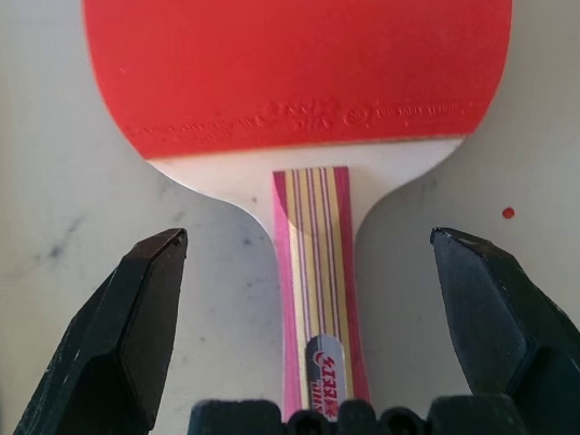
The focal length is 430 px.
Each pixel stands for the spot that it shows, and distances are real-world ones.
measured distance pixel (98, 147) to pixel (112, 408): 4.1 inches
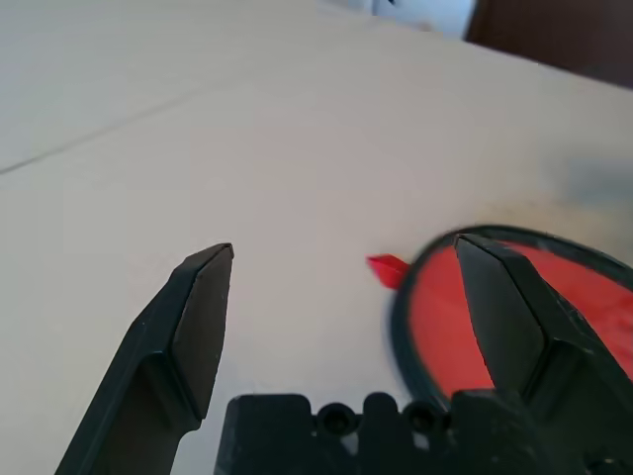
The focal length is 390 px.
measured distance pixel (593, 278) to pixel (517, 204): 4.0 inches
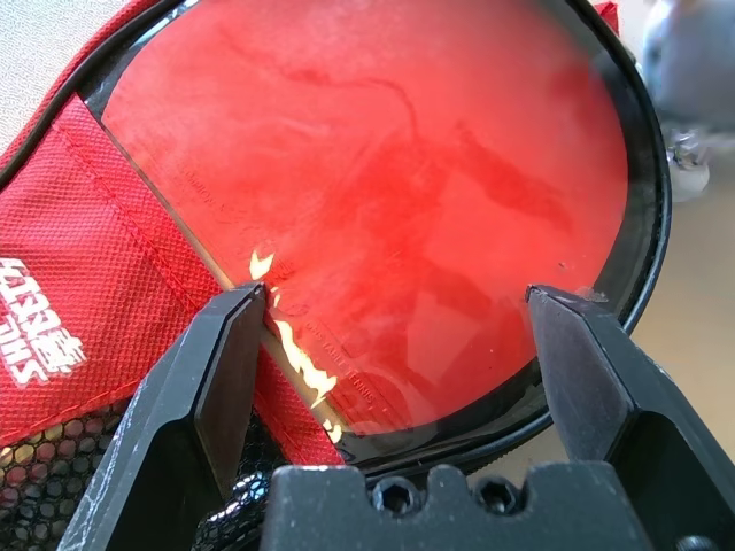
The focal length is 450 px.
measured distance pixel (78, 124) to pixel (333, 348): 3.5 inches
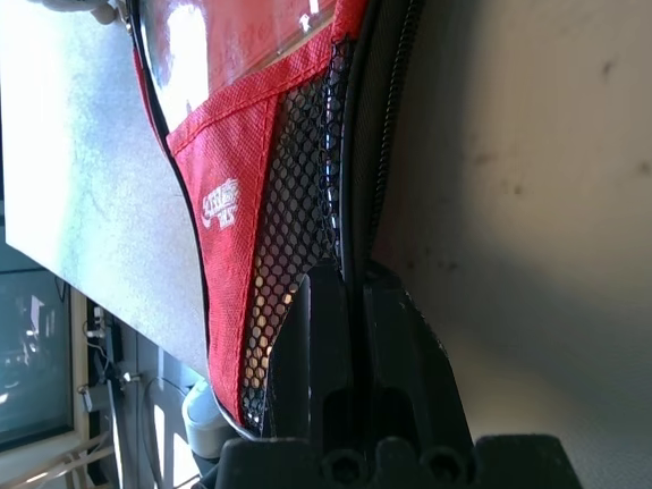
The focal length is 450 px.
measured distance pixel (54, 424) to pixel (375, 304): 87.9 inches
